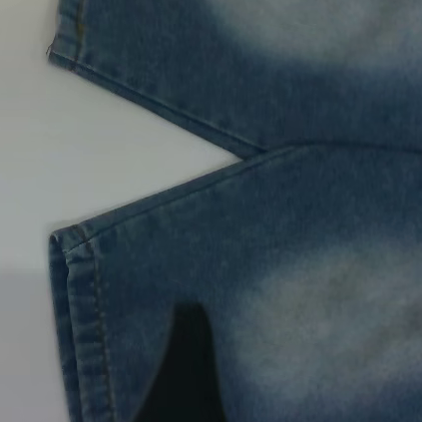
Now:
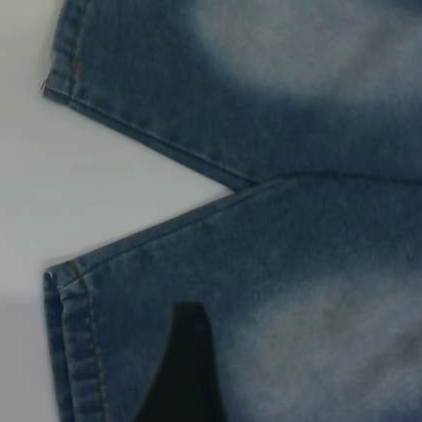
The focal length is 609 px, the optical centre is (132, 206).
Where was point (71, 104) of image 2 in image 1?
[77, 69]
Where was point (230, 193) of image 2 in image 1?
[239, 160]
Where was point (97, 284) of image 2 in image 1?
[103, 249]
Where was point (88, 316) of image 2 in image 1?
[93, 281]
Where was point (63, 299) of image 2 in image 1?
[68, 263]
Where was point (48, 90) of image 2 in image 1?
[53, 55]
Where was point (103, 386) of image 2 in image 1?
[107, 350]
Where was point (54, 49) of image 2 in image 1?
[59, 12]
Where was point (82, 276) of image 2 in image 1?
[88, 240]
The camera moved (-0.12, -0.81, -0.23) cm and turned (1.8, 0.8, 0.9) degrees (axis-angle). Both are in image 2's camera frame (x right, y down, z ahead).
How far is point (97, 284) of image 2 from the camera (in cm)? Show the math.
In image 1: (103, 249)
Lens distortion: small
Without the rotation = (103, 249) rotated by (-1.8, -0.8, -0.9) degrees = (95, 269)
Shift in y = 269 - 284 = -15 px
Pixels from centre = 269 - 206 = 63 px
Depth = (focal length × move down - pixels from centre × move ahead) / shift = (609 × (-0.81) - 63 × (-0.23)) / (-15) = (-493.29 - (-14.49)) / (-15) = -478.8 / (-15) = 31.9 cm
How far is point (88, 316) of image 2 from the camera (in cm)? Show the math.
In image 1: (93, 281)
Lens distortion: small
Without the rotation = (93, 281) rotated by (-1.8, -0.8, -0.9) degrees = (86, 301)
Shift in y = 301 - 316 = -15 px
Pixels from centre = 301 - 206 = 95 px
Depth = (focal length × move down - pixels from centre × move ahead) / shift = (609 × (-0.81) - 95 × (-0.23)) / (-15) = (-493.29 - (-21.85)) / (-15) = -471.44 / (-15) = 31.4 cm
